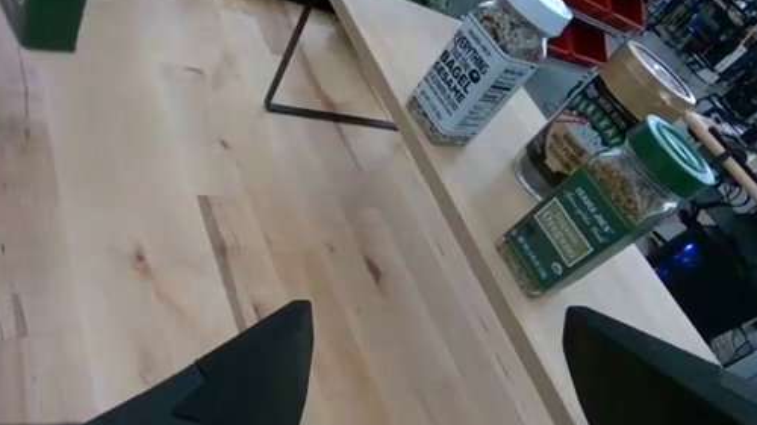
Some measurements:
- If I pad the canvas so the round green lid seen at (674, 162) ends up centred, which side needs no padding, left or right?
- Left.
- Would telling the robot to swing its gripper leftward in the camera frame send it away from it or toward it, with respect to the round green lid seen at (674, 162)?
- Away from it.
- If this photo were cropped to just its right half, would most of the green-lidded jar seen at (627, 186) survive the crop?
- Yes.
